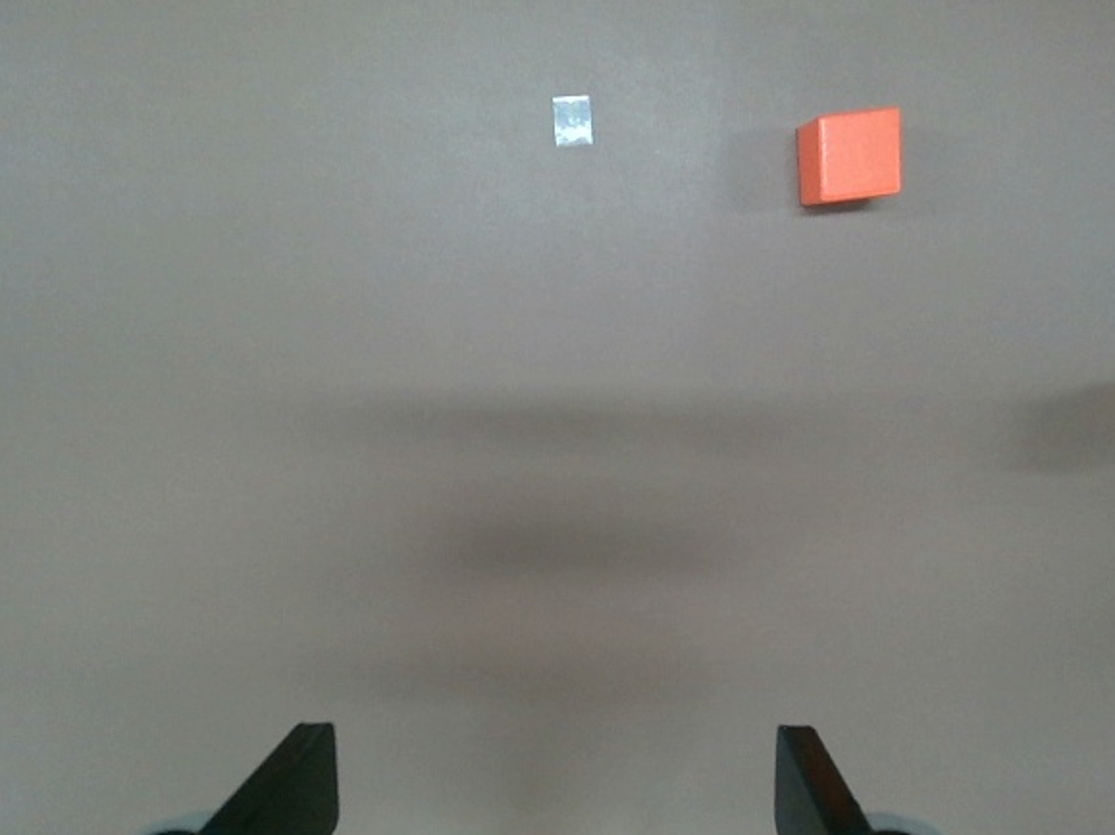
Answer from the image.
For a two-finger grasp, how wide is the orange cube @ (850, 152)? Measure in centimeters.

5.9

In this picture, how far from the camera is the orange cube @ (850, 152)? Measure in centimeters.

44.7

